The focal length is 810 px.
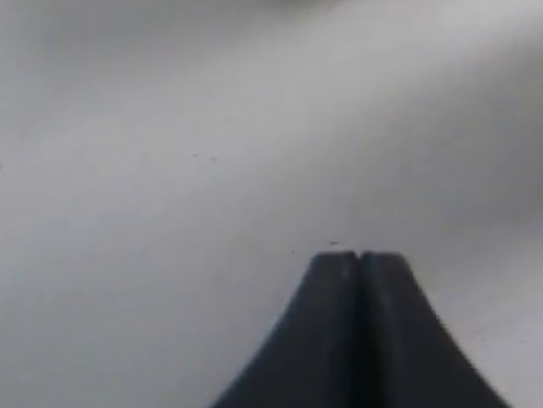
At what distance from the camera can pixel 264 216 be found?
33.1 centimetres

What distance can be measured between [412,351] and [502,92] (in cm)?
25.2

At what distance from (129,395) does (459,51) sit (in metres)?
0.188

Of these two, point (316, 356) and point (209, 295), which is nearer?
point (316, 356)

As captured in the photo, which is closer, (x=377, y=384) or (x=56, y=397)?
(x=377, y=384)

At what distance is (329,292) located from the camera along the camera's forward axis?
0.103 metres

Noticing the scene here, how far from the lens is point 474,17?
1.076ft

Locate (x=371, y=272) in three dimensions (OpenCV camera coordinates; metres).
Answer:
(0.013, 0.009, 0.109)

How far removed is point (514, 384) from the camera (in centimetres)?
30.1

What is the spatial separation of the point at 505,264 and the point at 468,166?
0.040 m

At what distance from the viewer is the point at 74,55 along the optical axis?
36.1 centimetres

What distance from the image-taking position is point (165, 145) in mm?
345

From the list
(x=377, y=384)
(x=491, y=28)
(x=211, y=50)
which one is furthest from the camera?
(x=211, y=50)

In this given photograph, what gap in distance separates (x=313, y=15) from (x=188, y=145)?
0.077 metres

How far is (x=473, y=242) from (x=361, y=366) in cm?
22.3

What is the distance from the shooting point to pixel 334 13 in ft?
1.117

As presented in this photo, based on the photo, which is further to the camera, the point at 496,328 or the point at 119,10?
the point at 119,10

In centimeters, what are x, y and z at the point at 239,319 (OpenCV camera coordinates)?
(-1.2, 4.4, 32.6)

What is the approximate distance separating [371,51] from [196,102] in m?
0.077

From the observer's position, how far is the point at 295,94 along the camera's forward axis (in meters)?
0.338

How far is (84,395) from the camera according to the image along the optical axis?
1.092 feet

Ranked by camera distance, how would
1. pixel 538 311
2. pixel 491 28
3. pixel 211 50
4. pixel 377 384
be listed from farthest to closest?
pixel 211 50 > pixel 491 28 > pixel 538 311 > pixel 377 384

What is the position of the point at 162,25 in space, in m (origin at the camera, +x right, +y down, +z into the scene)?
(-0.048, -0.078, 0.355)
